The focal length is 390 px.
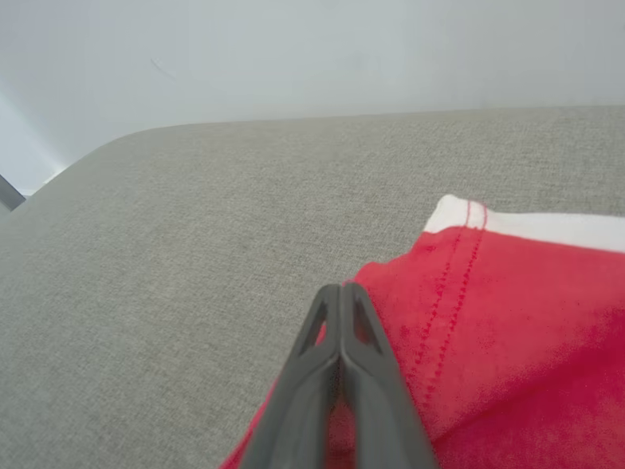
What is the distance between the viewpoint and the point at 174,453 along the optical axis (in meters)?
0.128

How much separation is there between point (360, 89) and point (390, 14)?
0.085 m

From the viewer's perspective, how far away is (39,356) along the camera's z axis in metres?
0.210

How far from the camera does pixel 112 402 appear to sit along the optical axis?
0.525 ft

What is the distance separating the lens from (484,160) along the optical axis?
0.191 m

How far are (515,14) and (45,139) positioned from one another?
3.265 feet

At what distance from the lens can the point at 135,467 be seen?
0.132 metres

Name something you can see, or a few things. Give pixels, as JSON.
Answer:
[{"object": "double-stitched hem", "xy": [450, 287]}]

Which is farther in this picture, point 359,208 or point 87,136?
point 87,136

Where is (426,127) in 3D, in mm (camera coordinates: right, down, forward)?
(66, -62, 230)

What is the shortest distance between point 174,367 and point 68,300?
0.118m

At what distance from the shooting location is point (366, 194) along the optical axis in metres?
0.196

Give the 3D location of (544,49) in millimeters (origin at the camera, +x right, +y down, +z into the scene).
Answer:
(208, -166, 348)

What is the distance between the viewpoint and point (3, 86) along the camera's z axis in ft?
2.937

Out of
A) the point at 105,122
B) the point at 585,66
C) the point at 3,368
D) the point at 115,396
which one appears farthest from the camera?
the point at 105,122

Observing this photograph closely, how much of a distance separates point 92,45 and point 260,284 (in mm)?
650

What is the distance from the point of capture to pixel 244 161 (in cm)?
28.5

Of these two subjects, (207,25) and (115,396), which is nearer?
(115,396)
